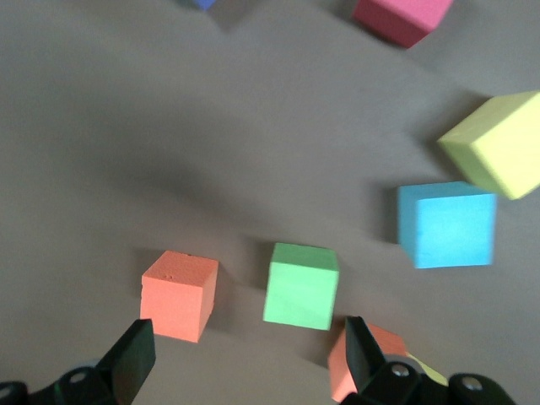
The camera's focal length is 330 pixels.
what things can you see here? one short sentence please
several coloured blocks on a grey surface, with two black gripper fingers at the bottom edge.
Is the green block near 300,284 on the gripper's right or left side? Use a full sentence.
With the gripper as reference, the green block near 300,284 sits to the right.
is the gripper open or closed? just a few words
it's open
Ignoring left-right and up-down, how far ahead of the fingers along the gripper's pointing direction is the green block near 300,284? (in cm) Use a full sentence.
The remaining forward travel before the fingers are even with the green block near 300,284 is 11.7 centimeters.
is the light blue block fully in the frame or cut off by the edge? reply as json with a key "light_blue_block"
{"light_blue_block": "fully in frame"}
